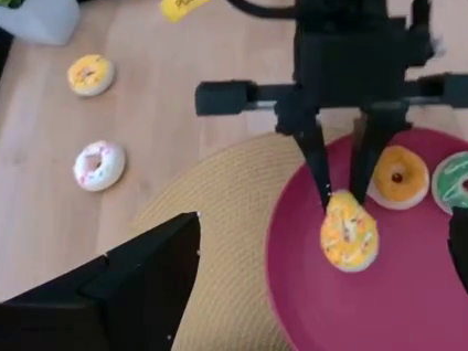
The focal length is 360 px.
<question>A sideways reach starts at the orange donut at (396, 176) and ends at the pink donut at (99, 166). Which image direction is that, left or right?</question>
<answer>Left.</answer>
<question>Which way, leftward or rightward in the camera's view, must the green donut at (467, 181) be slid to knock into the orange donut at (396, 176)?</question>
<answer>Leftward.</answer>
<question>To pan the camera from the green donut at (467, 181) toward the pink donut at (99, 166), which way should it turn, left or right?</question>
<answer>Left.</answer>
